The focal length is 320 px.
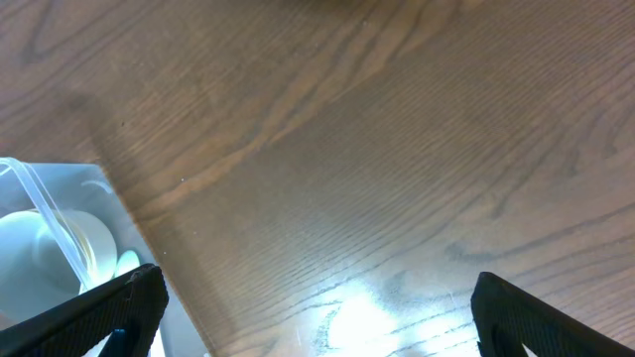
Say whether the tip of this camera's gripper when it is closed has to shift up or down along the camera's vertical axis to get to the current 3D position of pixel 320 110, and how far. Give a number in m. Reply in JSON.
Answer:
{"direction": "up", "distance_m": 0.101}

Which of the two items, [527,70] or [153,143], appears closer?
[527,70]

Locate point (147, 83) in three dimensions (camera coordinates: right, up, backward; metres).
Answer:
(-0.183, 0.102, -0.350)

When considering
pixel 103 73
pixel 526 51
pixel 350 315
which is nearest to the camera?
pixel 526 51

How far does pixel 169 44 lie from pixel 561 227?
1.407ft

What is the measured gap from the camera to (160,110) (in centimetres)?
35.0

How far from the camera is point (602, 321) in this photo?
0.966 feet

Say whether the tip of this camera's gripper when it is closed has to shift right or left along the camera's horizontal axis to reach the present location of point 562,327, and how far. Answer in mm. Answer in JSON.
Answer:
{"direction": "right", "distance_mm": 48}

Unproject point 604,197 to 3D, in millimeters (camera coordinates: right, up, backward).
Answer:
(259, -18, -285)

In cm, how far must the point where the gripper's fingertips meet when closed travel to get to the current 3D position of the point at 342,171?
23.3

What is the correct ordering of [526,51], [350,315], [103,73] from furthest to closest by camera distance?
[103,73], [350,315], [526,51]

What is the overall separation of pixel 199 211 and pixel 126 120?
5.22 inches

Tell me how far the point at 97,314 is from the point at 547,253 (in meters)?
0.351

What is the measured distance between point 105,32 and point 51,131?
5.34 inches

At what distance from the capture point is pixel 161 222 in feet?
1.191

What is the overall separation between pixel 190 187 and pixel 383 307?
0.794 ft

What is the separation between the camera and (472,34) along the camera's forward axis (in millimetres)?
291

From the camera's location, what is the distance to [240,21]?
1.070ft

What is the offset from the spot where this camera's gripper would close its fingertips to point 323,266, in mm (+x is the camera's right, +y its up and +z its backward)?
(10, -58, -240)

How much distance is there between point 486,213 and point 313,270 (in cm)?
18.0

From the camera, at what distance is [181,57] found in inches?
13.41

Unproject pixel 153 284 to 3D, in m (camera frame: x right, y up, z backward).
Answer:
(-0.048, -0.032, -0.094)

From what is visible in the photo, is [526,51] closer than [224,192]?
Yes

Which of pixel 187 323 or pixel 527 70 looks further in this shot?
pixel 187 323

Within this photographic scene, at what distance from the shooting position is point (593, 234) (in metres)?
0.289

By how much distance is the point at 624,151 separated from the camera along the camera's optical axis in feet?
0.915

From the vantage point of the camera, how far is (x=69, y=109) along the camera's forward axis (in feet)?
1.213
